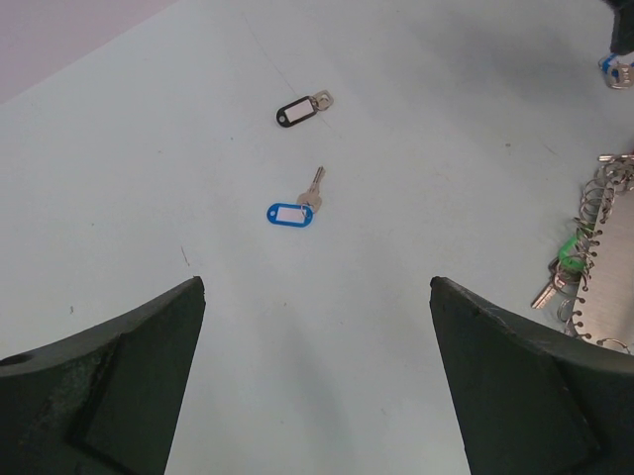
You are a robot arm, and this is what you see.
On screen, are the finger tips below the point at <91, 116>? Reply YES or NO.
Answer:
YES
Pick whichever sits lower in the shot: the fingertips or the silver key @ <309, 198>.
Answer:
the fingertips
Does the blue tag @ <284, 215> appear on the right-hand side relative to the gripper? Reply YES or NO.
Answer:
NO
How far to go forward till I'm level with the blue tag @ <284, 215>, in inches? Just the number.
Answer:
7.3
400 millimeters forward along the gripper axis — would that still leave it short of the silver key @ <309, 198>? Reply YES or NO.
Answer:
NO
